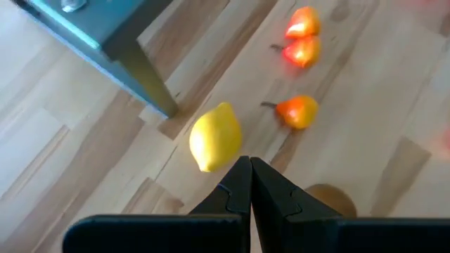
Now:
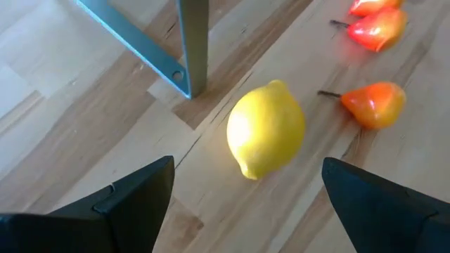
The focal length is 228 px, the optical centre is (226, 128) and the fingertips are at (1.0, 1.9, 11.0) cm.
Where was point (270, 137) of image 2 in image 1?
[214, 146]
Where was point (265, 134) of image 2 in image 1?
[211, 144]
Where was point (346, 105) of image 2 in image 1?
[280, 112]
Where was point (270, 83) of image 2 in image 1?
[218, 106]
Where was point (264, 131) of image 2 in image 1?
[210, 143]
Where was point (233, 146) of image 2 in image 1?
[193, 153]
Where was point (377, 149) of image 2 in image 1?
[305, 142]
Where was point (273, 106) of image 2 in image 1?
[216, 125]
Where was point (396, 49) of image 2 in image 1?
[321, 62]
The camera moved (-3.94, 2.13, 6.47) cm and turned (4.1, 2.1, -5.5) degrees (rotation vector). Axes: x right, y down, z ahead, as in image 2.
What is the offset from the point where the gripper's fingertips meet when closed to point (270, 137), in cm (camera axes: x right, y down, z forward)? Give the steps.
Match in image 1: (214, 146)
Lens distortion: small
Corrected for the turn = (214, 146) rotated by (-4.1, -2.1, 5.5) degrees = (203, 161)
Parallax in x = 203 − 270 = -67 px
Pixels from centre = 203 − 226 = -23 px
Depth = (focal length × move right − pixels from centre × move ahead) ÷ parallax = (228 × (-3.94) − (-23) × 6.47) ÷ (-67) = (-898.32 − (-148.81)) ÷ (-67) = -749.51 ÷ (-67) = 11.2 cm
Right of the camera = (x − centre x) × depth ÷ focal length = (270 − 226) × 11.2 ÷ 228 = 2.2 cm
Down from the camera = (y − centre y) × depth ÷ focal length = (137 − 128) × 11.2 ÷ 228 = 0.4 cm
Offset = (right, down, depth) − fingertips = (2.2, 0.4, 11.2) − (1.0, 1.9, 11.0) = (1.2, -1.5, 0.2) cm
Between the fingers? maybe
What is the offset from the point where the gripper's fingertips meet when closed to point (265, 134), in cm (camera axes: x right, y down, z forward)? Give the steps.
Match in image 1: (211, 144)
Lens distortion: small
Corrected for the turn = (211, 144) rotated by (-4.1, -2.1, 5.5) degrees = (200, 159)
Parallax in x = 200 − 265 = -65 px
Pixels from centre = 200 − 226 = -26 px
Depth = (focal length × move right − pixels from centre × move ahead) ÷ parallax = (228 × (-3.94) − (-26) × 6.47) ÷ (-65) = (-898.32 − (-168.22)) ÷ (-65) = -730.1 ÷ (-65) = 11.2 cm
Right of the camera = (x − centre x) × depth ÷ focal length = (265 − 226) × 11.2 ÷ 228 = 1.9 cm
Down from the camera = (y − centre y) × depth ÷ focal length = (134 − 128) × 11.2 ÷ 228 = 0.3 cm
Offset = (right, down, depth) − fingertips = (1.9, 0.3, 11.2) − (1.0, 1.9, 11.0) = (0.9, -1.6, 0.2) cm
Between the fingers? maybe
